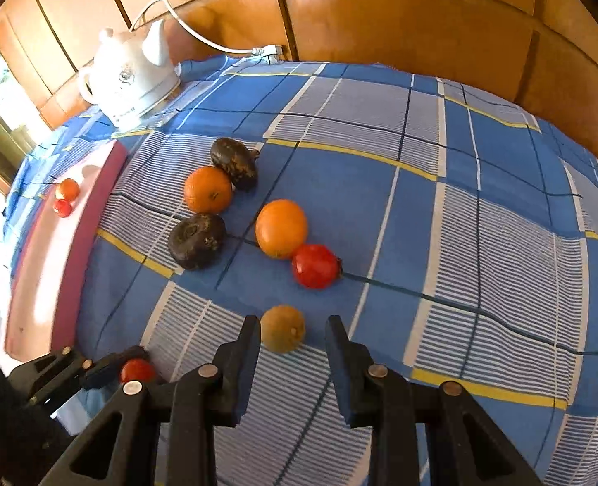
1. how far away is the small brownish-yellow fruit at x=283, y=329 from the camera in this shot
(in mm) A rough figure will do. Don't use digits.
One hundred thirty-one millimetres.
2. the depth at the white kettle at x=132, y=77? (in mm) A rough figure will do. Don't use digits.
Two hundred sixty-four millimetres.
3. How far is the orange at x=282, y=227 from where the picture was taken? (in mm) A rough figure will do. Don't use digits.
One hundred fifty-five millimetres.
